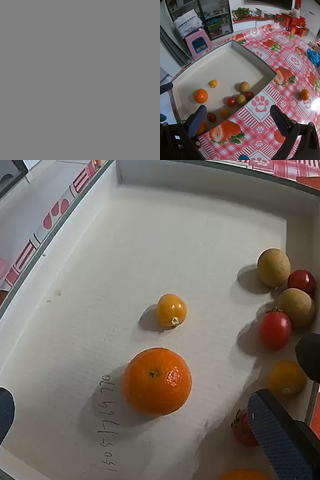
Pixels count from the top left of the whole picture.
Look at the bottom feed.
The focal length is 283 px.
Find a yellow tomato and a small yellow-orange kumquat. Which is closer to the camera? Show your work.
Yellow tomato: at (287, 378), depth ~ 14.6 cm
Small yellow-orange kumquat: at (171, 310), depth ~ 18.3 cm
Comparison: 14.6 < 18.3
Answer: yellow tomato
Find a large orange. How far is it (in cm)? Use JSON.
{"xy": [157, 381], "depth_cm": 14.5}
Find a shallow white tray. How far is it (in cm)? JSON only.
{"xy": [218, 175], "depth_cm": 23.3}
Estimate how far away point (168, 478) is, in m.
0.15
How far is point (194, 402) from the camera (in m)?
0.17
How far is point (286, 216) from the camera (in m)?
0.22
